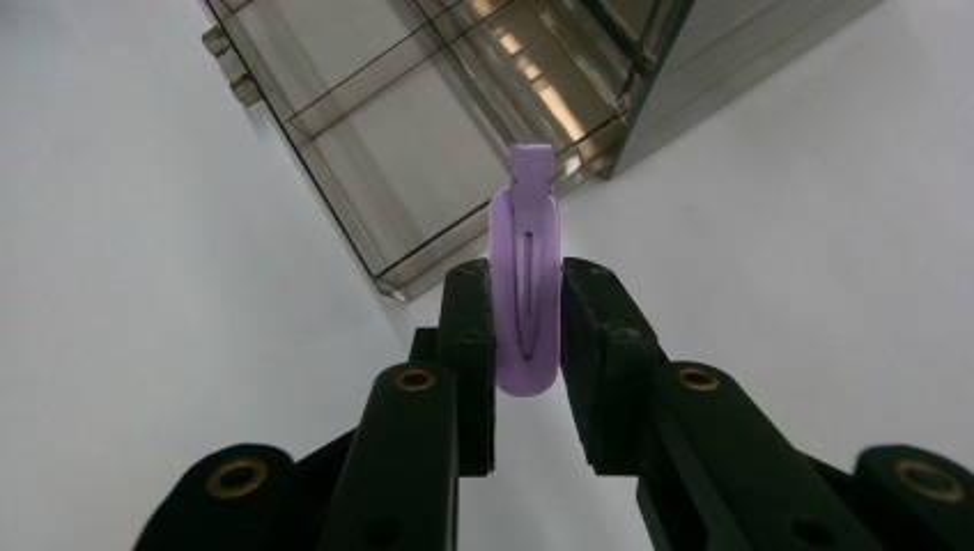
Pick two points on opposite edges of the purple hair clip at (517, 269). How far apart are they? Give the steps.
Actual size ≈ 1.3 cm
Edges: (490, 271), (559, 268)
Size in the image = sqrt((559 - 490)^2 + (271 - 268)^2) = 69 px
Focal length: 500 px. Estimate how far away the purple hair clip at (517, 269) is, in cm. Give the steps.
Distance = focal length * actual size / size in the image = 500 * 1.3 / 69 = 9.4 cm
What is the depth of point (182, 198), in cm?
20.3
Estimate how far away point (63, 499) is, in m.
0.189
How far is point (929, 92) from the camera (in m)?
0.180
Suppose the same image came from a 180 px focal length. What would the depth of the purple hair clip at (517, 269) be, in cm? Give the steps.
Distance = focal length * actual size / size in the image = 180 * 1.3 / 69 = 3.4 cm
